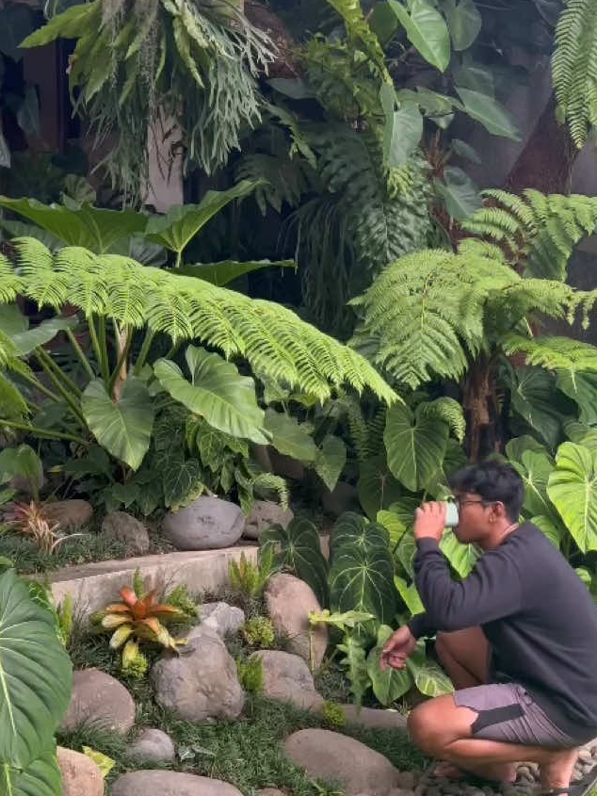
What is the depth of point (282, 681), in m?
3.443
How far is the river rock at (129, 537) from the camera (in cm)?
371.9
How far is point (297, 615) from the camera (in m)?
3.664
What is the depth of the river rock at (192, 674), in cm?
319.7
